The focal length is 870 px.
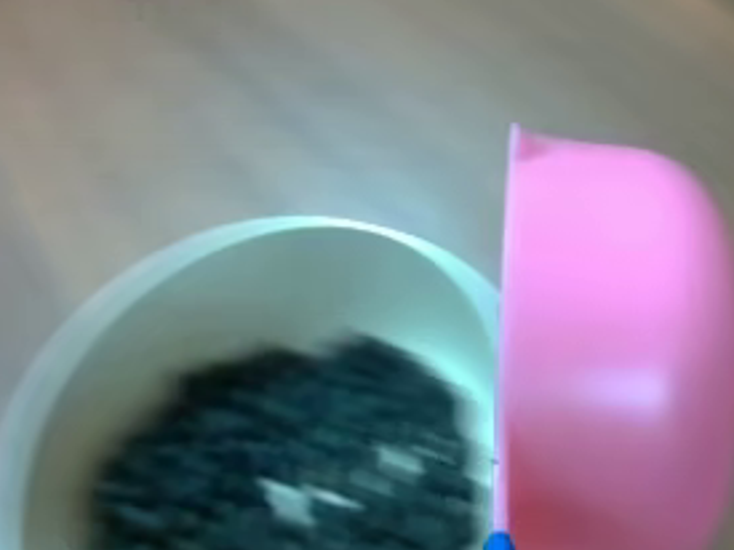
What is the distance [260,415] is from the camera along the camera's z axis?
1.107ft

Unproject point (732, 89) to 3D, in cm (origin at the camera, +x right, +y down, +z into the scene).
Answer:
(19.1, -9.7, 43.0)

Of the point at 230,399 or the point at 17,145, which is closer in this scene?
the point at 230,399

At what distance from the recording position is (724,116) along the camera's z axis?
42.3 centimetres

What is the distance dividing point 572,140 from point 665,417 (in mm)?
341

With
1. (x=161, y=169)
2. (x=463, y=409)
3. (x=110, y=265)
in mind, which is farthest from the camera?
(x=161, y=169)

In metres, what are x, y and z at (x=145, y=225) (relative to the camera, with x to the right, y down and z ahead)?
(-0.112, -0.025, 0.476)

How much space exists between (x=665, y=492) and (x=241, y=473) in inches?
9.02

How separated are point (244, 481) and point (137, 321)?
0.230 ft

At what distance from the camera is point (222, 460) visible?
1.076 feet

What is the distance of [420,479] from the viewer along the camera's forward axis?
0.316m

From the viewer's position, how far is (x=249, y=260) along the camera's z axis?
1.095ft

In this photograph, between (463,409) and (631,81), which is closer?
(463,409)

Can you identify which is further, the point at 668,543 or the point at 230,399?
the point at 230,399

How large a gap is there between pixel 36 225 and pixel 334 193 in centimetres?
16.3

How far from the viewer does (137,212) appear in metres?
0.484

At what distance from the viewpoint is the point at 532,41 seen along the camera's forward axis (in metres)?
0.484

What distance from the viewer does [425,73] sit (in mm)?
489

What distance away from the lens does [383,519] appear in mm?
310

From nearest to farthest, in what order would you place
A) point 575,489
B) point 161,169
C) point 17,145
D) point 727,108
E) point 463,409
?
1. point 575,489
2. point 463,409
3. point 727,108
4. point 161,169
5. point 17,145

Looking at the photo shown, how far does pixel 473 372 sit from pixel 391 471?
0.047m

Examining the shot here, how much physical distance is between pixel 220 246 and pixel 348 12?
25.4 centimetres

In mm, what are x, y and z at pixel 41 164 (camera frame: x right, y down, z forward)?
(-178, -61, 521)
